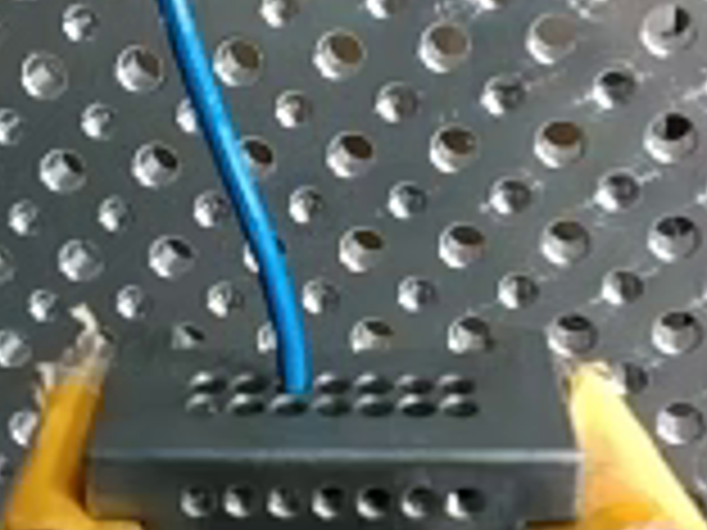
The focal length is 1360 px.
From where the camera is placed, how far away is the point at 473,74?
25.4cm

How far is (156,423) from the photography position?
0.118 metres

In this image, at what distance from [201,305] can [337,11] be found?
0.228 ft

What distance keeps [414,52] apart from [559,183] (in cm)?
3.7

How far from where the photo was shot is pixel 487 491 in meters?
0.114

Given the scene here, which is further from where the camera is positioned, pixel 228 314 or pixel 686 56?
pixel 228 314

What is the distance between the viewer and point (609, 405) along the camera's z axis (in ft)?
0.422

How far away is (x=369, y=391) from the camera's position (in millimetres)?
124

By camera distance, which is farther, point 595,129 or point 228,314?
point 228,314

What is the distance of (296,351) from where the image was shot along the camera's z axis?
125 millimetres

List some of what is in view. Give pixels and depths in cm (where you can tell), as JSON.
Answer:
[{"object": "black connector", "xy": [333, 477], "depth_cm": 11.4}, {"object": "thin blue cable", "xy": [183, 38]}]

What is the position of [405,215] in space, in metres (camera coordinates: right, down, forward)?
(0.010, -0.010, 0.268)

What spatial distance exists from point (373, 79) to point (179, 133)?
0.134 feet

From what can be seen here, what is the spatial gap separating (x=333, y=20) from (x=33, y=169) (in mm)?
71

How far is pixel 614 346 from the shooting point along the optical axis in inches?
10.69

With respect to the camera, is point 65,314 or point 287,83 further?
point 65,314

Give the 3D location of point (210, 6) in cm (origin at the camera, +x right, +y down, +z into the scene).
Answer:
(-2.7, -4.9, 25.6)

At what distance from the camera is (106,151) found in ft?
0.892
